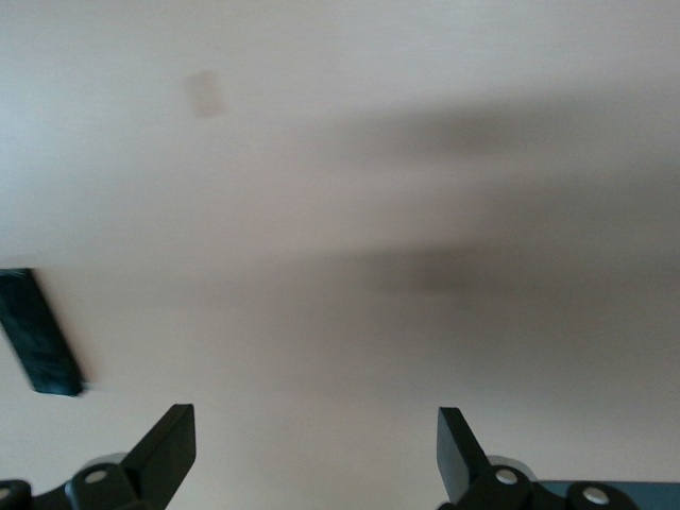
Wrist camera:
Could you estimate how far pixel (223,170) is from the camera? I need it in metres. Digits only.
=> 0.315
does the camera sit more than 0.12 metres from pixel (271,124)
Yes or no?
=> Yes
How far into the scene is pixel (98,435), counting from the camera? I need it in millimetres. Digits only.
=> 515
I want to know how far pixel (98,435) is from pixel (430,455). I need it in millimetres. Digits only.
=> 415
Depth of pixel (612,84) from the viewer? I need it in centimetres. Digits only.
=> 22.8
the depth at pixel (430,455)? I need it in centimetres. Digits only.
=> 38.1
